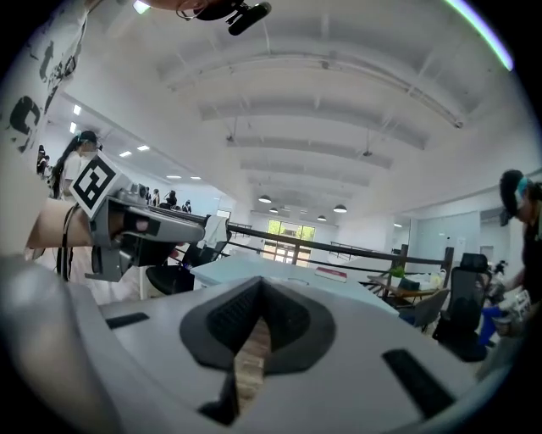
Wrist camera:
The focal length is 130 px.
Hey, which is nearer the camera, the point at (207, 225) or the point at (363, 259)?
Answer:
the point at (207, 225)
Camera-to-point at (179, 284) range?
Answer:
around 3.6 ft
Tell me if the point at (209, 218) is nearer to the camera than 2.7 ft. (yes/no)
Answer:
no
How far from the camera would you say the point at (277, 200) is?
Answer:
around 23.2 ft
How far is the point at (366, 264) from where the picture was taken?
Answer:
around 9.3 ft
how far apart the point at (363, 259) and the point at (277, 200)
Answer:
around 16.7 ft
